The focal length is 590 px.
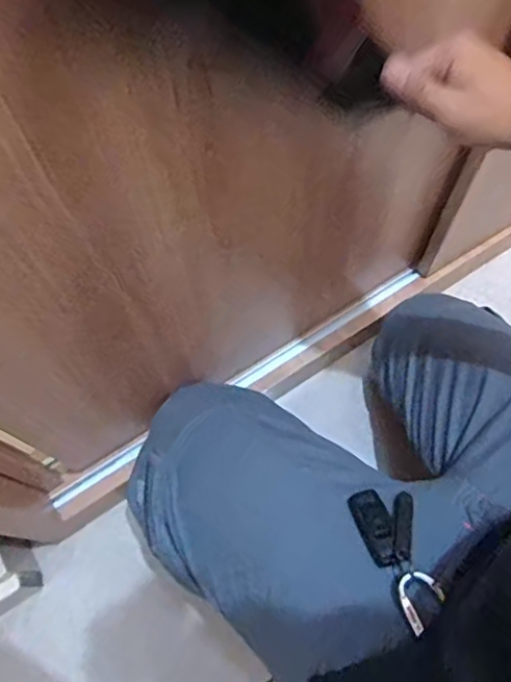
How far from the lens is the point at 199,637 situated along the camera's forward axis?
748mm

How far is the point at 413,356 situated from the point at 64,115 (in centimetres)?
52.0

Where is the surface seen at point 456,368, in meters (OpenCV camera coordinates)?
(0.226, 0.030, 0.653)

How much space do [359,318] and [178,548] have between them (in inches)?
15.25

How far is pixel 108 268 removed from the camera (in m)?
0.423

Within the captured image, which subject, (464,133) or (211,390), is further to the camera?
(211,390)

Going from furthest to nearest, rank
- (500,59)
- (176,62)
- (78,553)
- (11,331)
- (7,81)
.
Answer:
(78,553) > (11,331) > (500,59) > (176,62) > (7,81)

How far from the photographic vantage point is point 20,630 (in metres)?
0.731

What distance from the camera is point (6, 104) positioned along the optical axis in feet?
0.917

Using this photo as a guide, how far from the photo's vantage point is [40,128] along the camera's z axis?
30.2cm

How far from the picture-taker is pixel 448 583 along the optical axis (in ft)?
1.514

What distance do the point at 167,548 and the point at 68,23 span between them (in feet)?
1.586

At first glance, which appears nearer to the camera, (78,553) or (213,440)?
(213,440)

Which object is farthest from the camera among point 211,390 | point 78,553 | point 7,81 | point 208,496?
point 78,553

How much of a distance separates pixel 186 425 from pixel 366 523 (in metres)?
0.227

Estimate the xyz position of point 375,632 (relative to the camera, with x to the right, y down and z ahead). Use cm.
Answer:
(9.6, 23.3, 47.2)

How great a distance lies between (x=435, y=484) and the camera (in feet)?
1.788

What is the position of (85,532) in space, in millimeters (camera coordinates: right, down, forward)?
(-218, 247, 779)

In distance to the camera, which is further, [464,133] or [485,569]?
[485,569]

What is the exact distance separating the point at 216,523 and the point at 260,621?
9.8 centimetres

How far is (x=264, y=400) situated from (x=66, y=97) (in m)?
0.461

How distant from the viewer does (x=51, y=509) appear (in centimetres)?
71.4

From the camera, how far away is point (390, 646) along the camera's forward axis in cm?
46.0
